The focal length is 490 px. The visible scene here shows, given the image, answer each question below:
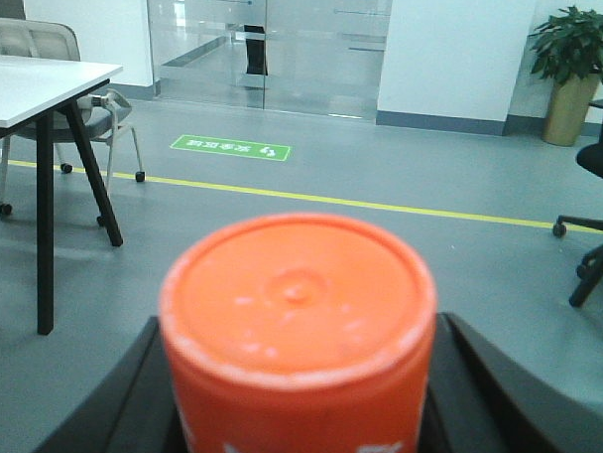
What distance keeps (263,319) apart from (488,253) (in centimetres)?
231.8

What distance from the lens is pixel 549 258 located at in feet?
7.287

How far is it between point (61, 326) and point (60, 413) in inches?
14.99

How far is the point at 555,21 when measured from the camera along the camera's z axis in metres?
3.450

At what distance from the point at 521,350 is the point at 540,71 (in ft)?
8.867

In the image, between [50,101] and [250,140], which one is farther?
[250,140]

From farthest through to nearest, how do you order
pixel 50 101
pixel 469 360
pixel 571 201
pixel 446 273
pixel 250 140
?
pixel 250 140 → pixel 571 201 → pixel 446 273 → pixel 50 101 → pixel 469 360

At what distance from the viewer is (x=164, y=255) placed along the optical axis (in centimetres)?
205.9

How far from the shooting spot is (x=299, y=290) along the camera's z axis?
0.080 meters

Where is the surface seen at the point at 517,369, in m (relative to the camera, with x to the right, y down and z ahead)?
(0.041, 0.027, 0.094)

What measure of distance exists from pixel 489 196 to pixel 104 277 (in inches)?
81.76

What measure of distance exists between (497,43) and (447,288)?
94.68 inches

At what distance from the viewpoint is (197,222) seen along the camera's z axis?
92.22 inches

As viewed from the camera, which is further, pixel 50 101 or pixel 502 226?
pixel 502 226

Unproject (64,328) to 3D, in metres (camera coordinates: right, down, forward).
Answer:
(-0.780, 0.335, 1.627)

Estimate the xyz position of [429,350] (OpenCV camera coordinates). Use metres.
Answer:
(0.024, 0.023, 0.094)

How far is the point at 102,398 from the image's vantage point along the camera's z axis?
3.49 inches

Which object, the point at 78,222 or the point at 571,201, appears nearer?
the point at 78,222

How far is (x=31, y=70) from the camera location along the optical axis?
177.4 centimetres

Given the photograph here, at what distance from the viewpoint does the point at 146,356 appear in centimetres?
10.3

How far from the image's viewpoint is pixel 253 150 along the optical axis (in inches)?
129.10

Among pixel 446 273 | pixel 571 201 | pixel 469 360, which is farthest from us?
pixel 571 201

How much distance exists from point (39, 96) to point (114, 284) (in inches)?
28.72
